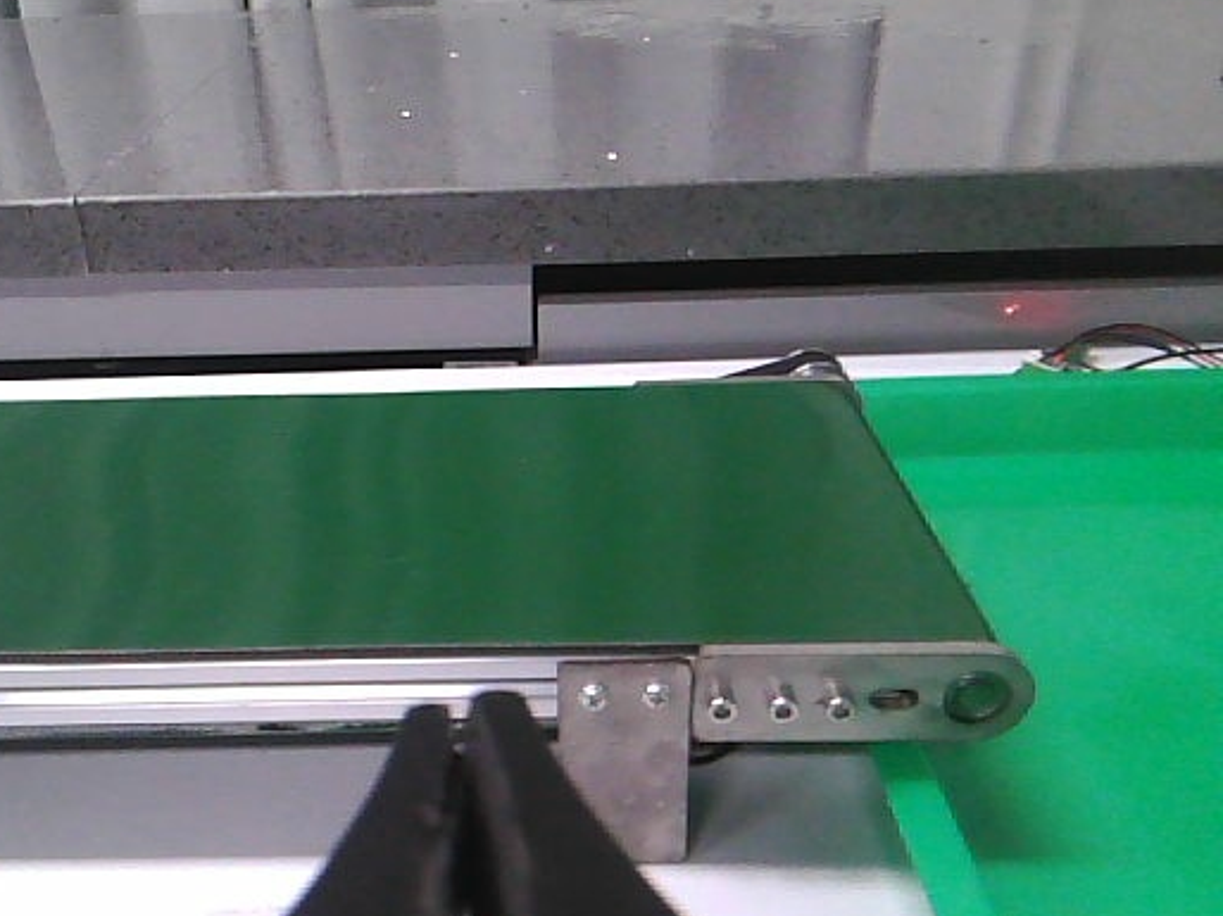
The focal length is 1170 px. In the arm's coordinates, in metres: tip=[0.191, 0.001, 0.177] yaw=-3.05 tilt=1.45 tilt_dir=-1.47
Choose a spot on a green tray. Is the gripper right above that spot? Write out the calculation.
Green tray: at (1081, 636)
Where the gripper would land: below the picture
Offset right in the picture ≈ 0.198 m
Offset up in the picture ≈ 0.235 m
Picture right, in the arm's axes = (cos(yaw), sin(yaw)) = (cos(-3.05), sin(-3.05)) = (-0.996, -0.091)
Picture up, in the arm's axes = (-sin(yaw), cos(yaw)) = (0.091, -0.996)
Move = offset right × picture right + offset up × picture up = 0.198 × (-0.996, -0.091) + 0.235 × (0.091, -0.996) = (-0.176, -0.252) m
New position = tip + move = (0.191, 0.001) + (-0.176, -0.252) = (0.015, -0.251) m
Distance to move = √((-0.176)² + (-0.252)²) = 0.307 m
Lined up (within 0.02 m)? 0.307 ≥ 0.02, so no
